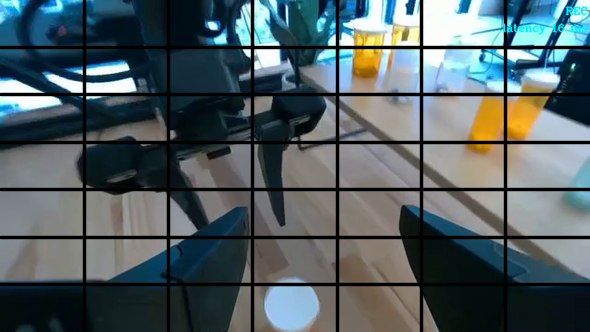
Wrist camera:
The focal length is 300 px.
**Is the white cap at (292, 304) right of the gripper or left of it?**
From what I can see, left.

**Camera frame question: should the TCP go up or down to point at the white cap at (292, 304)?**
In the picture, down.

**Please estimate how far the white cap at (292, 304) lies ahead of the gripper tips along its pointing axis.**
Approx. 9.6cm.

